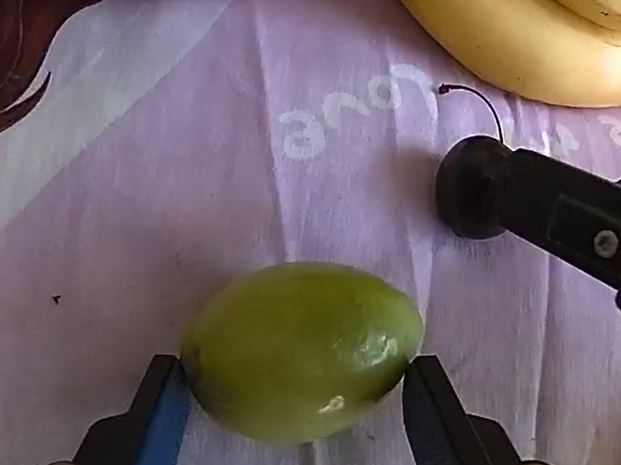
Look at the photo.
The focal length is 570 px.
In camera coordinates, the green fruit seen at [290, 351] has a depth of 10 cm.
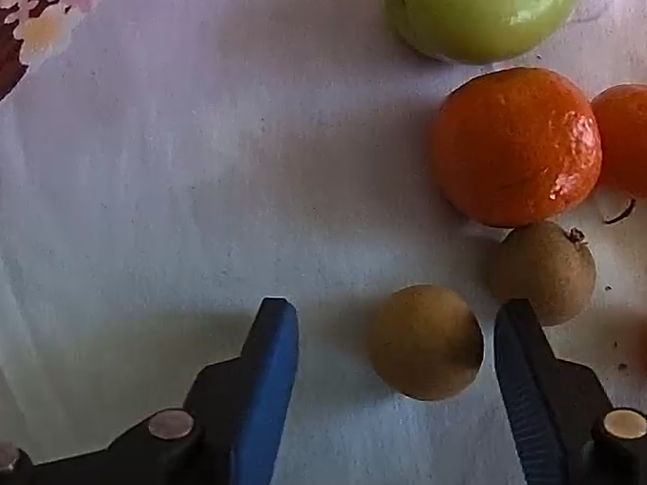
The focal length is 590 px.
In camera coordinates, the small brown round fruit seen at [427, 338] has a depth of 12 cm.
